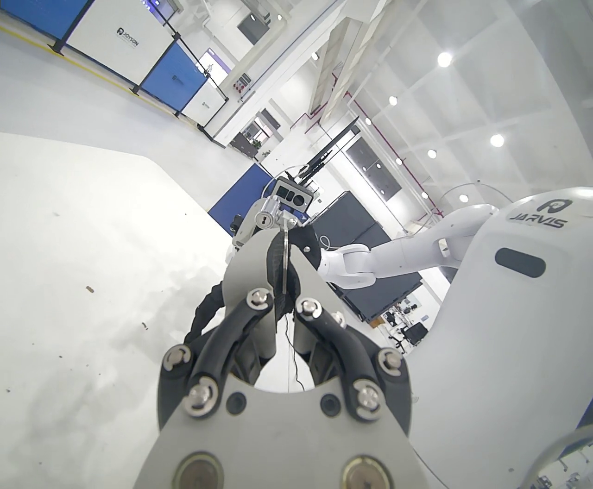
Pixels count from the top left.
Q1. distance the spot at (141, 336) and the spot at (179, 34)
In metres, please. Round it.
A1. My estimate is 4.98 m.

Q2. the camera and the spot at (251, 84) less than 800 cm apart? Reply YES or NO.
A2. YES

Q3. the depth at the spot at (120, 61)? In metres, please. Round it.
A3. It's roughly 2.95 m from the lens.

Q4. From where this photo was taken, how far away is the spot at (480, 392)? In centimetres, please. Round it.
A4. Estimated at 24 cm.

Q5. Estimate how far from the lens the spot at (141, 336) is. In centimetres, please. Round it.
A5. 28 cm or so.

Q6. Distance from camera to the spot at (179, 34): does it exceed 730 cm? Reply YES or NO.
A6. NO

